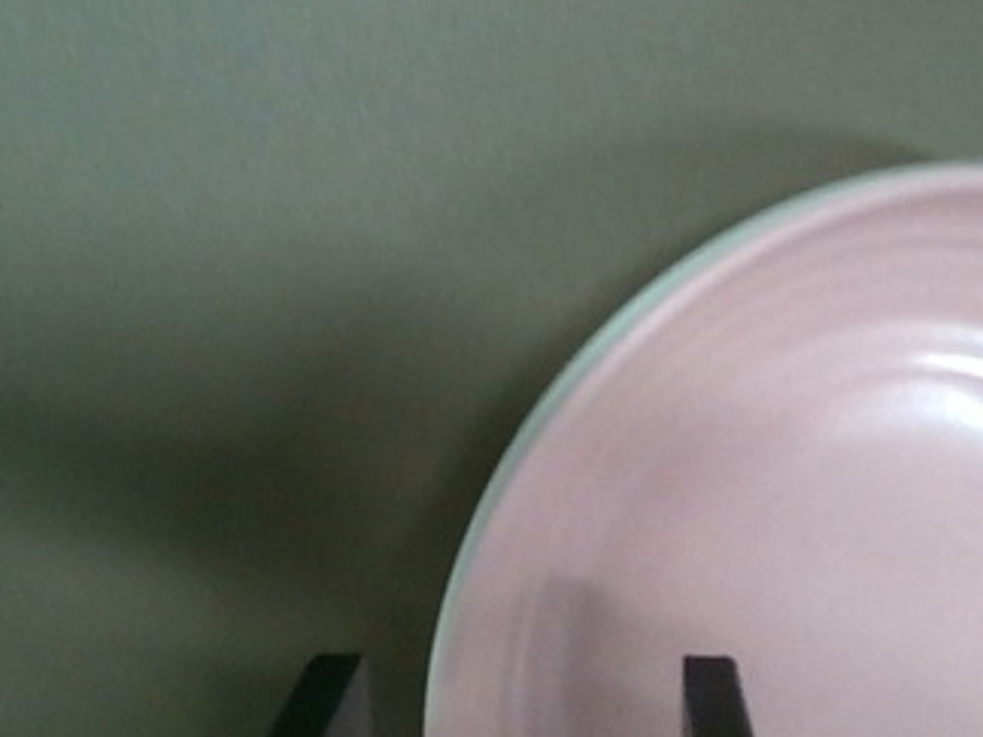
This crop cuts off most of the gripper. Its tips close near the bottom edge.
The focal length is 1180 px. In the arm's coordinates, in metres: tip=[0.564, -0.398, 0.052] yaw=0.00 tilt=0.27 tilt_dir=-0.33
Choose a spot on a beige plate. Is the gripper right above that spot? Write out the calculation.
Beige plate: pixel (529, 462)
Going straight down, the gripper lands at: (477, 606)
Error right in the image ≈ 0.010 m
Error up in the image ≈ 0.024 m
Image right, in the arm's axes = (cos(yaw), sin(yaw)) = (cos(0.00), sin(0.00)) = (1.000, 0.000)
Image up, in the arm's axes = (-sin(yaw), cos(yaw)) = (0.000, 1.000)
Move = error right × image right + error up × image up = 0.010 × (1.000, 0.000) + 0.024 × (0.000, 1.000) = (0.010, 0.024) m
Target = tip + move = (0.564, -0.398) + (0.010, 0.024) = (0.574, -0.374) m
Distance to move = √(0.010² + 0.024²) = 0.026 m
Lined up (within 0.02 m)? 0.026 ≥ 0.02, so no
